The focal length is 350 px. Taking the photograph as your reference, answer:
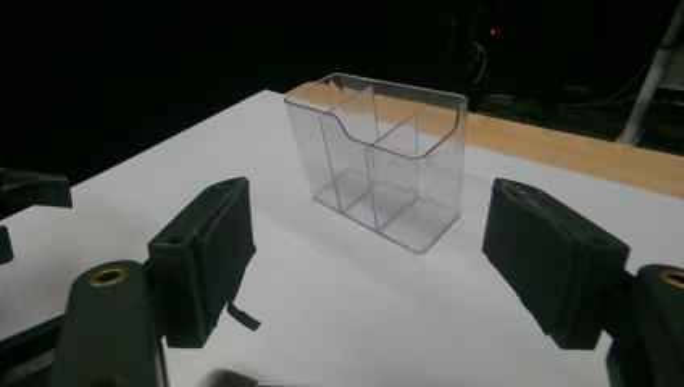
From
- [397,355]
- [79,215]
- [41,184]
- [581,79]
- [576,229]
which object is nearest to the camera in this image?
[576,229]

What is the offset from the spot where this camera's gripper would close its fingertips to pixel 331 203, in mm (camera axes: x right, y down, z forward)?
(-18, 3, 200)

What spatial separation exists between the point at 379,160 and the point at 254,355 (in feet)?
0.484

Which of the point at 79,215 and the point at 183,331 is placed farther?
the point at 79,215

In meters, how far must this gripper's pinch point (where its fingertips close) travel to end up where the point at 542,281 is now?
0.052

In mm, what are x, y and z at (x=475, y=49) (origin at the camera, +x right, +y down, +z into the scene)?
(624, -674, 1630)

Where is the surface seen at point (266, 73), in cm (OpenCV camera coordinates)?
(-18.5, -29.8, 87.1)

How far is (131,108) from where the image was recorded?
63.8 centimetres

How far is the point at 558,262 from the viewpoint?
7.0 centimetres

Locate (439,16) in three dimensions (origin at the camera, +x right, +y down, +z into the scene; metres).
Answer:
(0.396, -0.712, 1.407)

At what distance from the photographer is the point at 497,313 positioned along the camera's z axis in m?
0.216

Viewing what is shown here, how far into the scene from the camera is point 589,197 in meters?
0.278

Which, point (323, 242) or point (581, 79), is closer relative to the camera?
point (323, 242)

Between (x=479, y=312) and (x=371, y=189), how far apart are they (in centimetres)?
10.4

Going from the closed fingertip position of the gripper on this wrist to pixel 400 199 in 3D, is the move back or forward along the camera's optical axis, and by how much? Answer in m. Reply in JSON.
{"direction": "forward", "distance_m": 0.125}

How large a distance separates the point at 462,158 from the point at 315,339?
0.513 feet

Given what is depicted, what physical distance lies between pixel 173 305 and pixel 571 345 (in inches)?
3.18

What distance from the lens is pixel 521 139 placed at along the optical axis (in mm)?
391

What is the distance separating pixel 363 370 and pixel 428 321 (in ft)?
0.163

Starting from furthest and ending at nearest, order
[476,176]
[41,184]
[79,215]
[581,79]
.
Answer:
[581,79] > [79,215] > [476,176] > [41,184]

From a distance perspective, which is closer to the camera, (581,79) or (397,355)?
(397,355)

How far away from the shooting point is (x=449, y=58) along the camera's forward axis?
1.493 meters

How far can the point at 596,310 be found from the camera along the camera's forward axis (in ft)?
0.221

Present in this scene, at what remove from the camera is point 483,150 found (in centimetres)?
35.0

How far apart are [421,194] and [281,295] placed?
12.3 centimetres

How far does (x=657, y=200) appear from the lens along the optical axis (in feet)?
0.862

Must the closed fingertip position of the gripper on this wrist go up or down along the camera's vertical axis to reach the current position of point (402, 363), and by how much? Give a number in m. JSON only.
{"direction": "down", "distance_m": 0.092}
